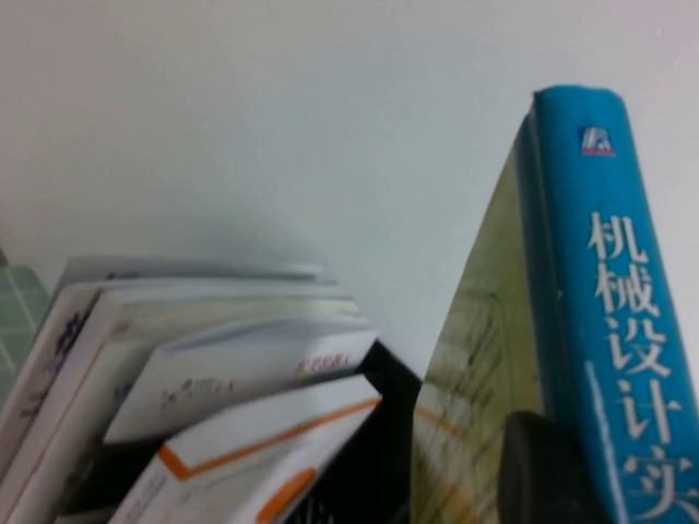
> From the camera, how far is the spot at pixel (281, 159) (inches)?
Approximately 21.4 inches
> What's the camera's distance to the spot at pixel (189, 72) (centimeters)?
Approximately 58.3 centimeters
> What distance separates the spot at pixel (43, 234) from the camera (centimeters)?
Approximately 69.8 centimeters
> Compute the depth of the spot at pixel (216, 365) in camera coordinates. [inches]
Approximately 13.8 inches
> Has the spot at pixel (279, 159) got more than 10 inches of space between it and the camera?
Yes
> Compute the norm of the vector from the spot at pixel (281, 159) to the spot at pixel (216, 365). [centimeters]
Approximately 23.9 centimeters
